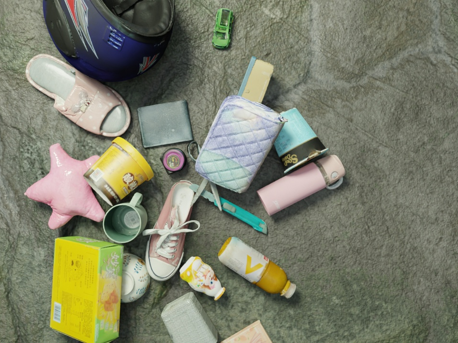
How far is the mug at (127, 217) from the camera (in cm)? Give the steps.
Edges: (105, 233), (145, 209)
Physical span across the line of sight ≈ 10.6 cm
Span in pixels = √((145 − 105)² + (233 − 209)²) = 47 px
Focal length ≈ 440 px
Distance from the camera = focal length × physical span ÷ span in pixels = 440 × 10.6 ÷ 47 = 99.2 cm
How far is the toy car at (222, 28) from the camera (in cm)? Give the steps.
Edges: (226, 8), (219, 49)
Physical span across the line of sight ≈ 9.5 cm
Span in pixels = √((226 − 219)² + (49 − 8)²) = 42 px
Distance from the camera = focal length × physical span ÷ span in pixels = 440 × 9.5 ÷ 42 = 99.5 cm
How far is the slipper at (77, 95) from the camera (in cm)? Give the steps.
Edges: (25, 67), (128, 126)
Physical span across the line of sight ≈ 27.3 cm
Span in pixels = √((128 − 25)² + (126 − 67)²) = 119 px
Distance from the camera = focal length × physical span ÷ span in pixels = 440 × 27.3 ÷ 119 = 100.9 cm
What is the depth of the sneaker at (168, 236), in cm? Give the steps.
Edges: (191, 183), (147, 270)
Physical span across the line of sight ≈ 22.2 cm
Span in pixels = √((191 − 147)² + (270 − 183)²) = 97 px
Distance from the camera = focal length × physical span ÷ span in pixels = 440 × 22.2 ÷ 97 = 100.7 cm
